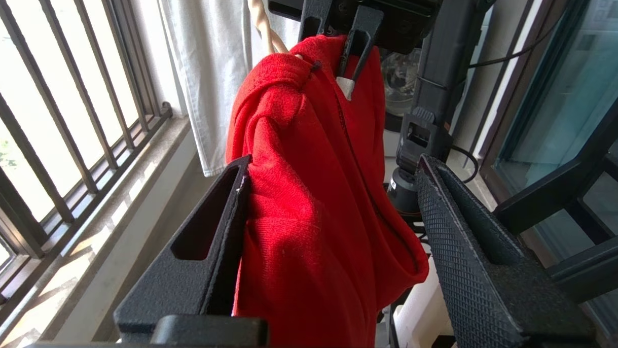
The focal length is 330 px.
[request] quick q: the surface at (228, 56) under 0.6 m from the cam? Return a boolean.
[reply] False
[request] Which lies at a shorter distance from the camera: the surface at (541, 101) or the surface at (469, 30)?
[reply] The surface at (469, 30).
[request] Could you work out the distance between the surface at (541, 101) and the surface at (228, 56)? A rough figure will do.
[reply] 1.4 m.
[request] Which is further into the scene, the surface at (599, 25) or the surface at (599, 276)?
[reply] The surface at (599, 25).
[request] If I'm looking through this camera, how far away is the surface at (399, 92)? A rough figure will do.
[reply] 1.6 m.
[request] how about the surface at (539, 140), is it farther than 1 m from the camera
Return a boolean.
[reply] True
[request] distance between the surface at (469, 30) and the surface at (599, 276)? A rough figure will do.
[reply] 0.3 m.
